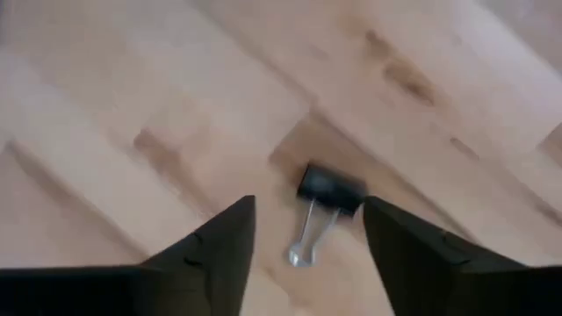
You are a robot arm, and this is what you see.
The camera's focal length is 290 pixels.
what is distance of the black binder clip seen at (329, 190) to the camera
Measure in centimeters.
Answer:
15.1cm.
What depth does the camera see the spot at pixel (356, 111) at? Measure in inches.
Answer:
6.0in.
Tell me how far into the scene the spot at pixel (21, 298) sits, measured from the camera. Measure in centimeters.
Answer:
3.5cm.
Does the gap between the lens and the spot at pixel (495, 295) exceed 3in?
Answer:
No.
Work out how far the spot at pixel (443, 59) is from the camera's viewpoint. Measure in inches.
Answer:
5.8in.
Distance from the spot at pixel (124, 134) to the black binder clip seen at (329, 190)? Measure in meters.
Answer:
0.119m.
